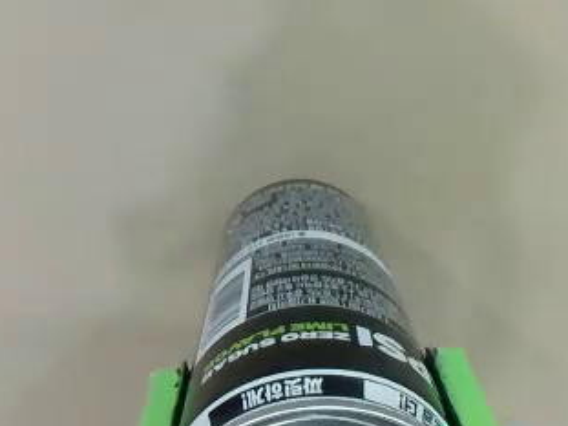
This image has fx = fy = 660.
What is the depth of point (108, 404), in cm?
26.7
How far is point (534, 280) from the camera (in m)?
0.260
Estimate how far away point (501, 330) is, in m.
0.266
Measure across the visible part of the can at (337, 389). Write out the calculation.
Real size ≈ 4.7 cm
Opposite edges: (183, 404), (431, 381)
Size in pixels = √((431 − 183)² + (404 − 381)²) = 249 px
